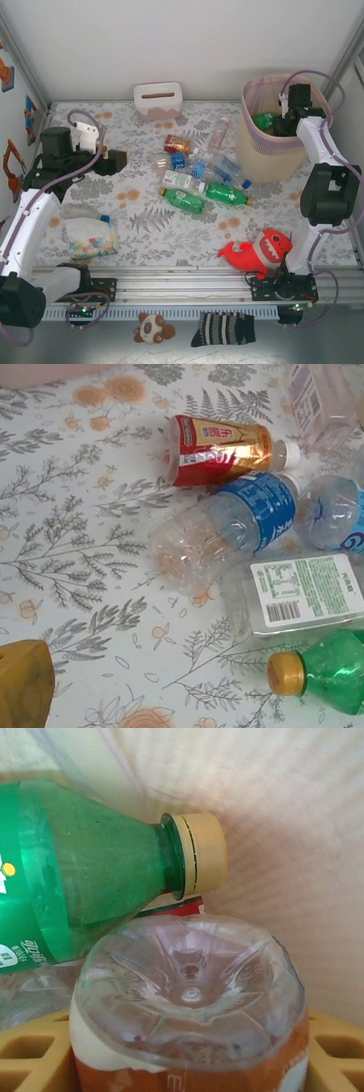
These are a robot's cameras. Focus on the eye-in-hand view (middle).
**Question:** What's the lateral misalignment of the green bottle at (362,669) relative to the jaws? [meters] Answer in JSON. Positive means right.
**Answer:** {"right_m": 0.099}

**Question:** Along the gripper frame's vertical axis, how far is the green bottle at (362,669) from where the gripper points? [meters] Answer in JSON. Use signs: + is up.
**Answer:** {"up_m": -0.172}

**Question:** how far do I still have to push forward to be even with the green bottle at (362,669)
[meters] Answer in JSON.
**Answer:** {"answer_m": 0.159}

